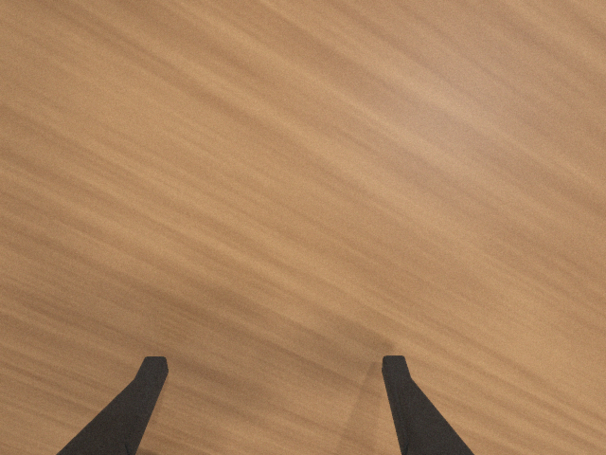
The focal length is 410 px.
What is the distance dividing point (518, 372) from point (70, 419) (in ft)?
0.56

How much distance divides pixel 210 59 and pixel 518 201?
0.318ft

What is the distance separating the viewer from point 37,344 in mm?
143

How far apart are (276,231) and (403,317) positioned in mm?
53

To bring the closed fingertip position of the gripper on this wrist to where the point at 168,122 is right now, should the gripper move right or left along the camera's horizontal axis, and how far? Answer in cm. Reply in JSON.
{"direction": "left", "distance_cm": 2.8}

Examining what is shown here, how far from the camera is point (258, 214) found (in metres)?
0.12

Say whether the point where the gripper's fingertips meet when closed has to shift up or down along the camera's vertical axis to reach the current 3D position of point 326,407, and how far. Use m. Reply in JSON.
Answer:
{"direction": "down", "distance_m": 0.022}

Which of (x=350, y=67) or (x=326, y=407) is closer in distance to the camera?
(x=350, y=67)

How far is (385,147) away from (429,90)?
0.02m

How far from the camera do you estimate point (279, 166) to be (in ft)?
0.39

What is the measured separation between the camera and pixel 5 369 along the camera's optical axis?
5.81 inches

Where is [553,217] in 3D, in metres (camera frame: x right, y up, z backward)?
(0.076, 0.003, -0.123)

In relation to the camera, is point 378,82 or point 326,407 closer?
point 378,82

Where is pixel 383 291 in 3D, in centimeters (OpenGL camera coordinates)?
(2.7, -2.1, -13.4)

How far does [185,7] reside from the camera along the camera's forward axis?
4.03 inches

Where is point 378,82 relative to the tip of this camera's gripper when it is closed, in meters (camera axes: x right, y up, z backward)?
(0.030, 0.085, 0.029)

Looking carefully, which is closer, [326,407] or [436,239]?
[436,239]

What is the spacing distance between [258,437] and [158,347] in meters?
0.06

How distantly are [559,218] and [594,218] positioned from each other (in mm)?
11

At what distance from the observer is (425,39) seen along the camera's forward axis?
0.10 m

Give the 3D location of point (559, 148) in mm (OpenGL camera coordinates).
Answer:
(73, 22, -115)

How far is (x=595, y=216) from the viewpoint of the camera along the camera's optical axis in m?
0.12

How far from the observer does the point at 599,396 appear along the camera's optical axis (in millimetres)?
151

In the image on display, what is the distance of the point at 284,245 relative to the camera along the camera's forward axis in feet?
0.42

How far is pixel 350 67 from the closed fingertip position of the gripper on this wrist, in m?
0.10
